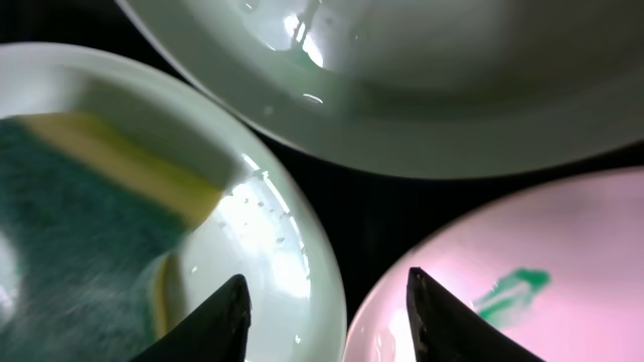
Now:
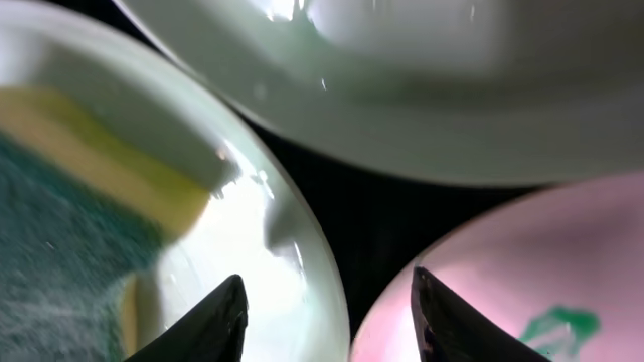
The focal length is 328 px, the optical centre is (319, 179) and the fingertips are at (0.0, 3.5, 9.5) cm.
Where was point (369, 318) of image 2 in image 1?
[366, 303]
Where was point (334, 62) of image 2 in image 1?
[329, 83]
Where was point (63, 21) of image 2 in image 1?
[101, 58]
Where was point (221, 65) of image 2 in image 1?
[235, 90]
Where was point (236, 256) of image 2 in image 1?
[247, 243]
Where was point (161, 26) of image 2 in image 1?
[184, 62]
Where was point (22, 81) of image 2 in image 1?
[68, 109]
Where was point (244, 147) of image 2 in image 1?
[250, 151]
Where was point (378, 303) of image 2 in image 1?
[374, 290]
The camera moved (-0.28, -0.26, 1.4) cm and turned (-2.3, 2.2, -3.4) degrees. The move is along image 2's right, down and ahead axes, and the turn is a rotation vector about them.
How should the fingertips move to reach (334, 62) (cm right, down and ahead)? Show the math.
Match in image 1: (329, 83)
Lens distortion: small
With the camera's turn undone = (329, 83) rotated by (2.3, -2.2, 3.4) degrees = (323, 69)
Disparity in x = 323 − 334 = -11 px
Pixels from centre = 323 − 319 = 4 px
Depth = (focal length × move right − pixels from centre × move ahead) / disparity = (328 × (-0.28) − 4 × 1.4) / (-11) = (-91.84 − 5.6) / (-11) = -97.44 / (-11) = 8.9 cm
Right of the camera = (x − centre x) × depth / focal length = (334 − 319) × 8.9 / 328 = 0.4 cm
Down from the camera = (y − centre y) × depth / focal length = (62 − 179) × 8.9 / 328 = -3.2 cm
From the fingertips = (right, down, depth) − fingertips = (0.4, -3.2, 8.9) − (0.0, 3.5, 9.5) = (0.4, -6.7, -0.6) cm
Between the fingers? no
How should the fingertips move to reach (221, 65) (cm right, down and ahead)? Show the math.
Match in image 1: (235, 90)
Lens distortion: small
With the camera's turn undone = (235, 90) rotated by (2.3, -2.2, 3.4) degrees = (226, 69)
Disparity in x = 226 − 221 = 5 px, too small to triangulate
Depth ≈ 8.7 cm
Right of the camera = (x − centre x) × depth / focal length = (221 − 319) × 8.7 / 328 = -2.6 cm
Down from the camera = (y − centre y) × depth / focal length = (65 − 179) × 8.7 / 328 = -3.0 cm
From the fingertips = (right, down, depth) − fingertips = (-2.6, -3.0, 8.7) − (0.0, 3.5, 9.5) = (-2.6, -6.5, -0.8) cm
Between the fingers? no
